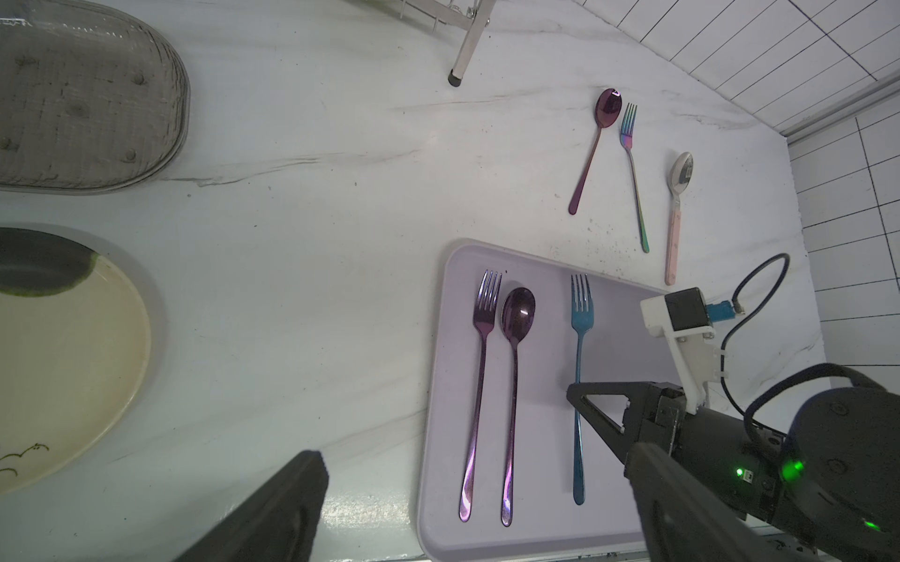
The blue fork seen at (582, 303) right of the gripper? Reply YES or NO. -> YES.
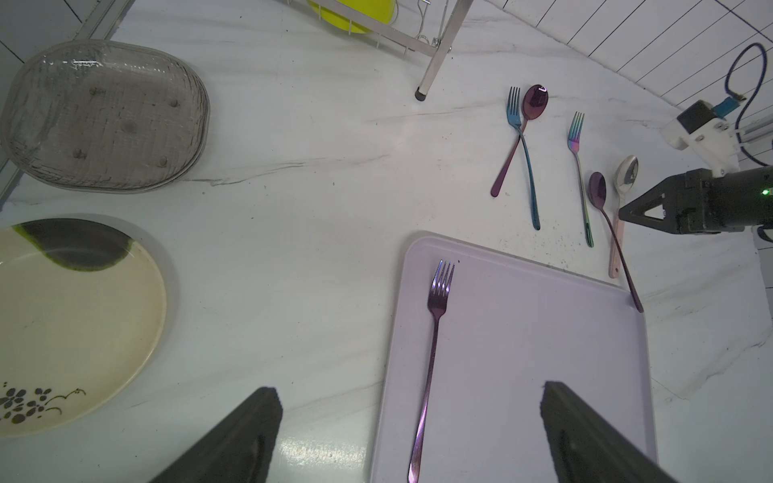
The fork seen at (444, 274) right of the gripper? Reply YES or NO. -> YES.
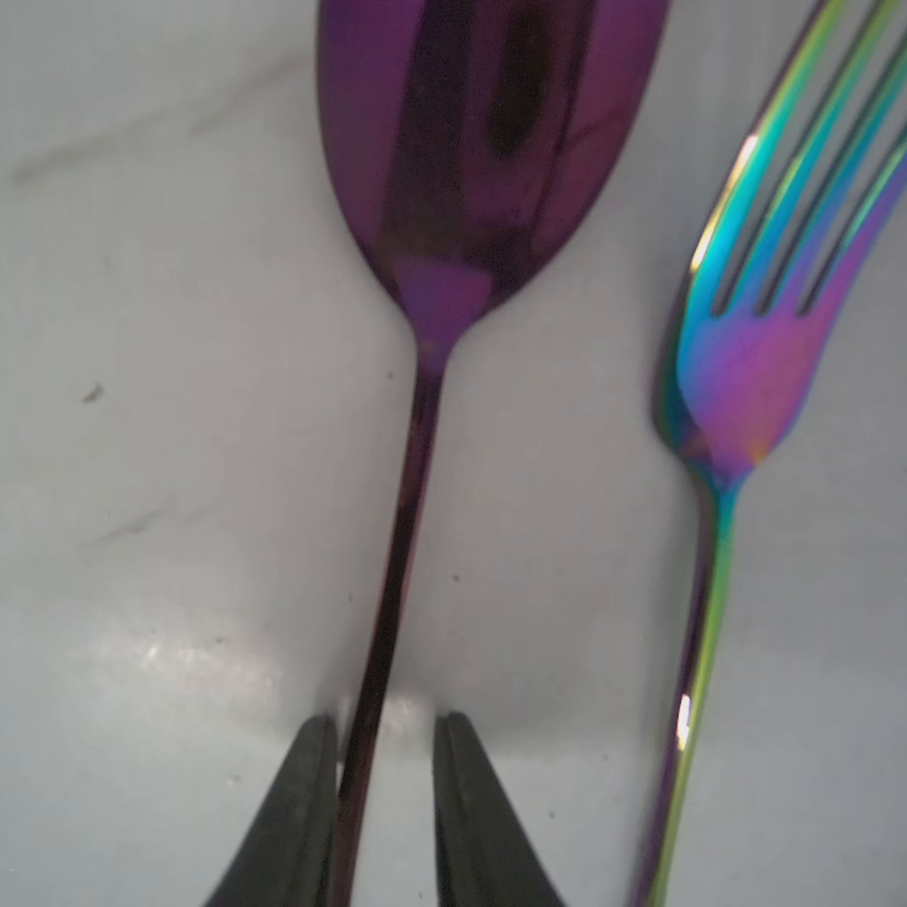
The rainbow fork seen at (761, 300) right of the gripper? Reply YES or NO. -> YES.
